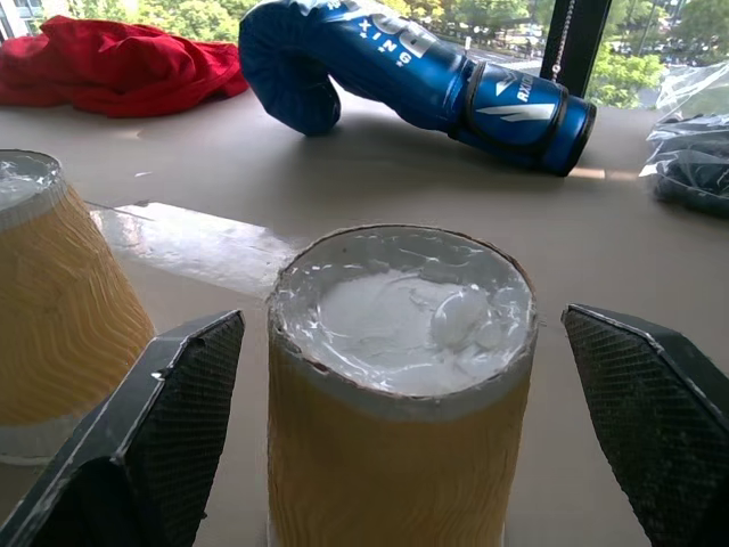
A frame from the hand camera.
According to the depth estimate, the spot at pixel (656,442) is 7cm from the camera.
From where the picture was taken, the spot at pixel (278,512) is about 9cm away.
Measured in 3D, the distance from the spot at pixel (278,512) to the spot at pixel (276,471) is 1cm.
